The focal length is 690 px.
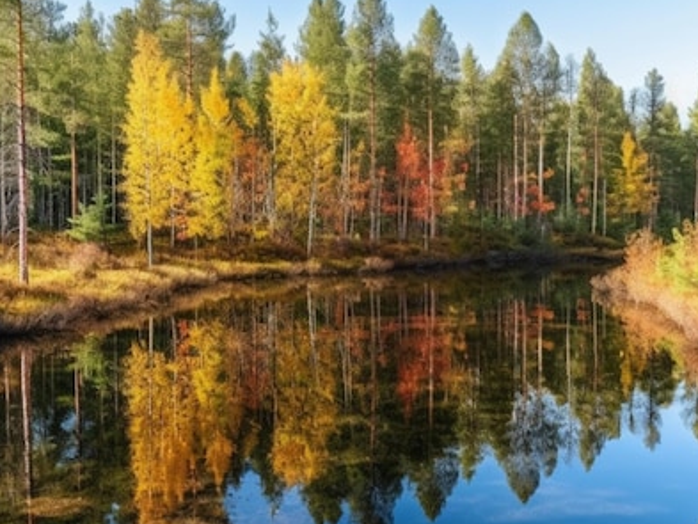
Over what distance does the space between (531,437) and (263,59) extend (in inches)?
2161

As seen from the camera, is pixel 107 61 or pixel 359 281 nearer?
pixel 359 281

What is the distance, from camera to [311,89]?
4608 cm

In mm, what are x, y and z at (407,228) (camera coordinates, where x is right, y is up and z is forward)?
(5280, 3025, 61496)

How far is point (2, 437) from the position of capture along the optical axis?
1368 centimetres

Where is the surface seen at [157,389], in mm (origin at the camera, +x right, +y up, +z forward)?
(-4654, -3112, 17098)

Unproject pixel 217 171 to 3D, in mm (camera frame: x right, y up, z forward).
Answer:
(-8389, 5826, 44817)

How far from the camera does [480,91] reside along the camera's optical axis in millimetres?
63037

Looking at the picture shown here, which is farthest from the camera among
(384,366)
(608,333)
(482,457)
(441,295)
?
(441,295)

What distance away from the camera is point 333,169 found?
170 feet

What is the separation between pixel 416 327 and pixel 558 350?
5.66 meters

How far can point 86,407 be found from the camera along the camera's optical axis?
15764 millimetres

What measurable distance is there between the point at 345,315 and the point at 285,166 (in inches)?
860

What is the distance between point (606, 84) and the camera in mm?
69443

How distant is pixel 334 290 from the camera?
37.3 meters

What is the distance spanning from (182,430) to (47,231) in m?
34.0

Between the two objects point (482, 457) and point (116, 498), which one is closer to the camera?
point (116, 498)

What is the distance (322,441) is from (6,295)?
17034 mm

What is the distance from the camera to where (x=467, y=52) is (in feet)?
222

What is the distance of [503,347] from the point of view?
890 inches

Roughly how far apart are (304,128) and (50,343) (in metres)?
27.3

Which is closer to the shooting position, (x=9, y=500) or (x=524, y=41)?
(x=9, y=500)

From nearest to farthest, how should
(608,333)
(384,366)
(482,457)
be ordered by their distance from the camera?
(482,457)
(384,366)
(608,333)
